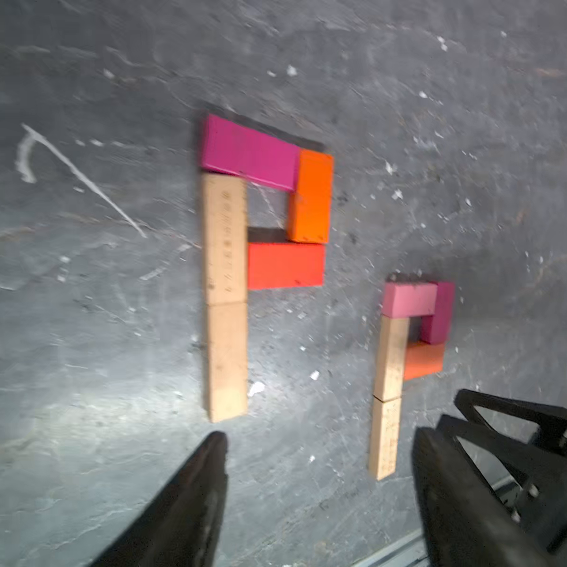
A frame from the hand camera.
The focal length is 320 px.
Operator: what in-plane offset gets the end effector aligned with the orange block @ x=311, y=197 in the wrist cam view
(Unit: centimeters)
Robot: left by 0.7 centimetres / up by 3.0 centimetres
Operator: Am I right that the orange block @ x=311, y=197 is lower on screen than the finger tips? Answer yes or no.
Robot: no
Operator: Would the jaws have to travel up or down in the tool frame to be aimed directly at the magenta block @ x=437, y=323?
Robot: down
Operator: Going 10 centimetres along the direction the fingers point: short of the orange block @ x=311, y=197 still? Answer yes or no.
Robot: yes
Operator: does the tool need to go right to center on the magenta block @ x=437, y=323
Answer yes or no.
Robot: yes
